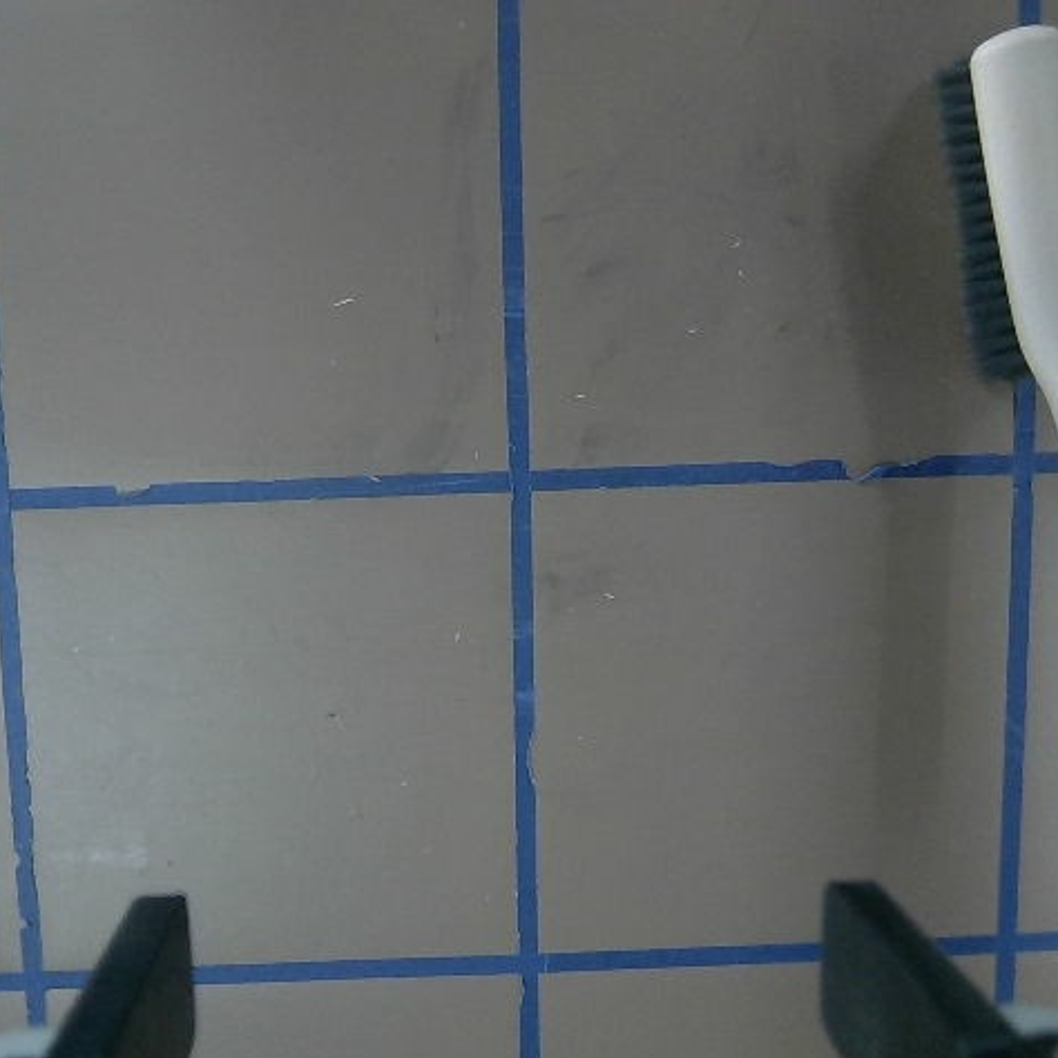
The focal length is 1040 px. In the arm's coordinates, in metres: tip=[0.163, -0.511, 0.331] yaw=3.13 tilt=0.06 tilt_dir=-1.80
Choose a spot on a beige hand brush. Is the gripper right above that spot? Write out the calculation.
Beige hand brush: at (1043, 248)
Spot straight below the gripper: (444, 632)
Error right in the image ≈ 0.245 m
Error up in the image ≈ 0.160 m
Image right, in the arm's axes = (cos(yaw), sin(yaw)) = (cos(3.13), sin(3.13)) = (-1.000, 0.012)
Image up, in the arm's axes = (-sin(yaw), cos(yaw)) = (-0.012, -1.000)
Move = error right * image right + error up * image up = 0.245 * (-1.000, 0.012) + 0.160 * (-0.012, -1.000) = (-0.247, -0.157) m
Target = tip + move = (0.163, -0.511) + (-0.247, -0.157) = (-0.084, -0.668) m
Length of the move = sqrt((-0.247)^2 + (-0.157)^2) = 0.293 m
Lined up (within 0.02 m)? 0.293 >= 0.02, so no
